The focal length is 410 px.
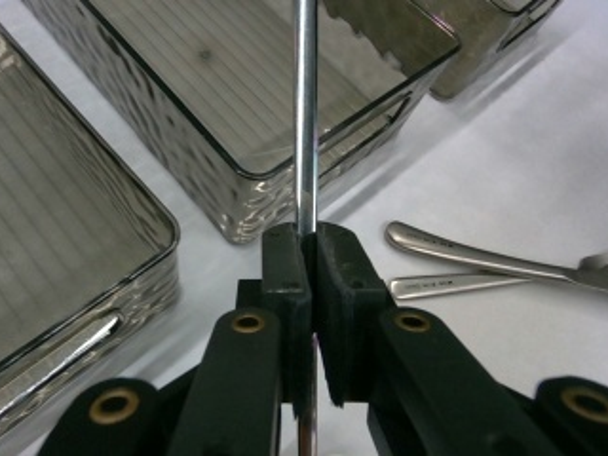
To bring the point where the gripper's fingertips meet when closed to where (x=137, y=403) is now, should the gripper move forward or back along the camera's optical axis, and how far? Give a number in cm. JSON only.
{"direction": "back", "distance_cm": 5.8}

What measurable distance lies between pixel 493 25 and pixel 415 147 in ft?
0.277

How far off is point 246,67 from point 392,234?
15.4 cm

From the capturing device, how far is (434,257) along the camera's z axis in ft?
0.834

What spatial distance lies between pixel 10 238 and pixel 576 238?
34.6 cm

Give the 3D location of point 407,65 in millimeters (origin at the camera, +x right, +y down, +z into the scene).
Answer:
(64, -101, 260)

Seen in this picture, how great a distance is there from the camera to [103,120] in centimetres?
24.6

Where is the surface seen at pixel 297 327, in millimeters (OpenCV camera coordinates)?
(-1, 18, 73)

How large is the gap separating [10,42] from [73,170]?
0.075 metres

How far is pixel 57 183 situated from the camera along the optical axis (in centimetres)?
22.1

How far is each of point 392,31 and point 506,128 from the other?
0.413ft

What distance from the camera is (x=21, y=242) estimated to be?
0.668 feet

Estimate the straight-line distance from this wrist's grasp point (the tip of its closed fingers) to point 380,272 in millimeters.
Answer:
140

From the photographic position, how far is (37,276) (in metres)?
0.198

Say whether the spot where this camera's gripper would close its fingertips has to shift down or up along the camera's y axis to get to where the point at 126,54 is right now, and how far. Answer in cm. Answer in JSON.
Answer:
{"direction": "up", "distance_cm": 8.8}

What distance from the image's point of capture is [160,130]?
8.22 inches

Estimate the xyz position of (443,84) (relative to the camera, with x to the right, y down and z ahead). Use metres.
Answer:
(0.101, -0.104, 0.308)

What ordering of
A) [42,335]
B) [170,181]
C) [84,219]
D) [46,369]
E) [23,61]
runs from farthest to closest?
[170,181] > [84,219] > [23,61] > [46,369] > [42,335]

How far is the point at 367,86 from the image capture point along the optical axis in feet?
0.967

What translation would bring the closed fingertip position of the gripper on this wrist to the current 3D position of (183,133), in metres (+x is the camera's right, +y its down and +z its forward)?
(-0.057, -0.052, 0.075)

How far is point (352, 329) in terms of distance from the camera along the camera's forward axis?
0.245ft

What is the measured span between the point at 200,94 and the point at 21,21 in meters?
0.133

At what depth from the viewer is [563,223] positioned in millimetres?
292

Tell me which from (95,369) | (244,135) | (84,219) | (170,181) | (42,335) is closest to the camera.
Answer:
(42,335)

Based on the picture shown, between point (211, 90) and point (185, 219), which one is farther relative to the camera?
point (211, 90)

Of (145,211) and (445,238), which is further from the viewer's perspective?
(445,238)

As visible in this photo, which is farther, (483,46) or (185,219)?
(483,46)
